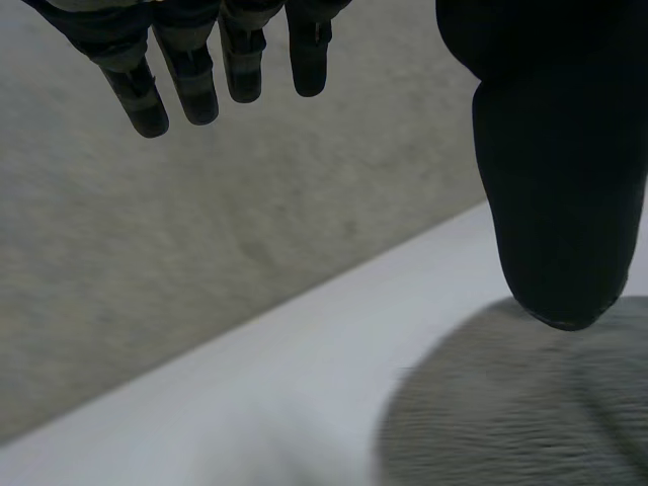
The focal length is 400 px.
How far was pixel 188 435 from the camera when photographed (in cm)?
39.4

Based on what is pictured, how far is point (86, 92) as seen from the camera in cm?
53.4

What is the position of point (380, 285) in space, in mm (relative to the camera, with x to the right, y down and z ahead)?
(84, 59, 607)

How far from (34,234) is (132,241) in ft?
0.39

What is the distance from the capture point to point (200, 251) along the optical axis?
2.027 feet

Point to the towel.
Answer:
[517,415]

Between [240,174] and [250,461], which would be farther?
[240,174]

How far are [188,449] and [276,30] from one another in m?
0.61

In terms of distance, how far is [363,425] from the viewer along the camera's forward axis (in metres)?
0.33

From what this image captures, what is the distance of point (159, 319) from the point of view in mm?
597

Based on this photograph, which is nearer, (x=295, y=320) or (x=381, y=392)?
(x=381, y=392)

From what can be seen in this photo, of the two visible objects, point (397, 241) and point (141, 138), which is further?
point (397, 241)

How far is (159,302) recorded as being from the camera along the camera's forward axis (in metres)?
0.60

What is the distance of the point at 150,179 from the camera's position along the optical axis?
0.58 metres

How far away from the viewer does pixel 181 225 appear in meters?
0.60

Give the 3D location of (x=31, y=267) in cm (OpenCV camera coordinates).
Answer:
(-38.9, 2.9, 52.3)

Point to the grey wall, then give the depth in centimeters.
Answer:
(201,232), 61.7 centimeters

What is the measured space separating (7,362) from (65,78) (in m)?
0.38

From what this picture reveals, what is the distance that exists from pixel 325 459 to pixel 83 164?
491 millimetres
